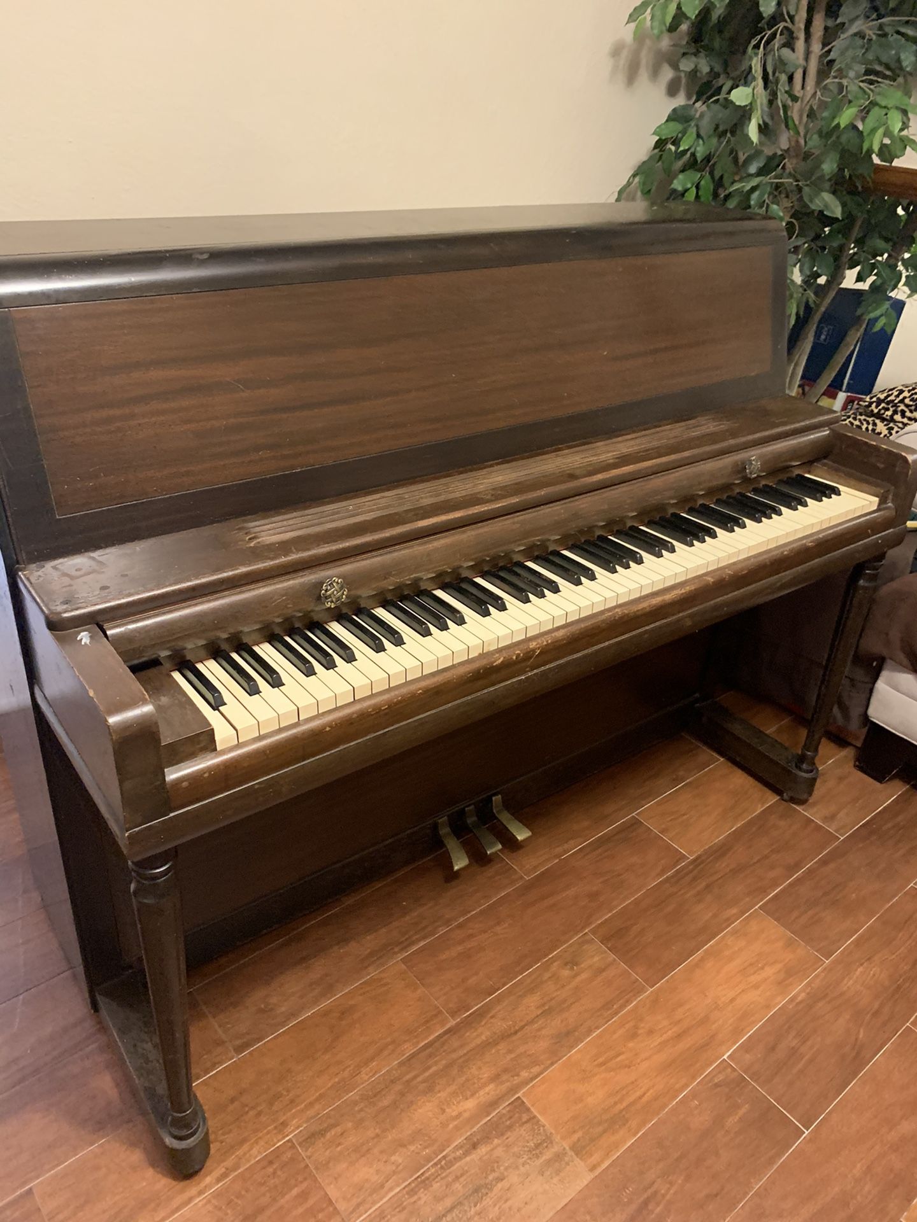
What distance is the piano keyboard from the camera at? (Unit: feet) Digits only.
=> 6.4
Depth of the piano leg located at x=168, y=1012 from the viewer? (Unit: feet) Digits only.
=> 5.9
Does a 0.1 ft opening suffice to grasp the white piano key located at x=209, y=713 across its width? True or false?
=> True
